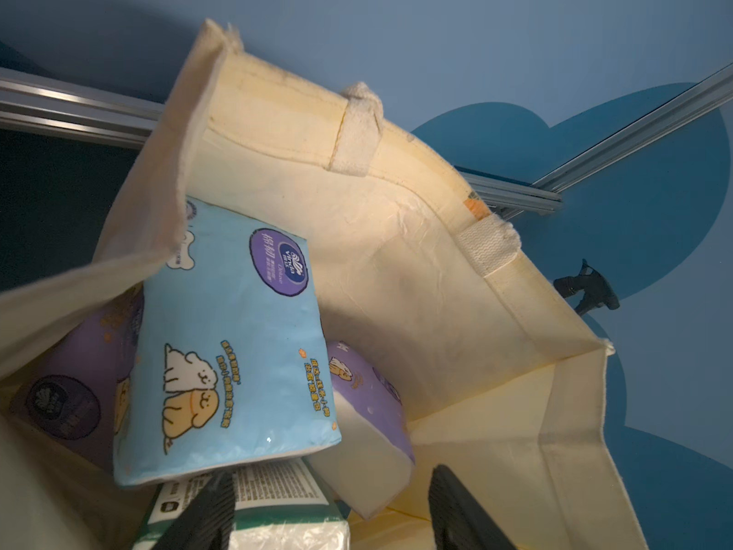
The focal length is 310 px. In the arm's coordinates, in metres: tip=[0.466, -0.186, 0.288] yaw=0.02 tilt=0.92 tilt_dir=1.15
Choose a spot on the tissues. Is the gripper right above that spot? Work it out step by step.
Tissues: at (227, 342)
Spot straight below the gripper: (272, 440)
Gap right in the picture ≈ -0.024 m
Gap up in the picture ≈ 0.041 m
Picture right, in the arm's axes = (cos(yaw), sin(yaw)) = (cos(0.02), sin(0.02)) = (1.000, 0.020)
Picture up, in the arm's axes = (-sin(yaw), cos(yaw)) = (-0.020, 1.000)
Move = gap right * picture right + gap up * picture up = -0.024 * (1.000, 0.020) + 0.041 * (-0.020, 1.000) = (-0.025, 0.041) m
Target = tip + move = (0.466, -0.186) + (-0.025, 0.041) = (0.441, -0.145) m
Length of the move = sqrt((-0.025)^2 + 0.041^2) = 0.048 m
Lined up (within 0.02 m)? 0.048 >= 0.02, so no
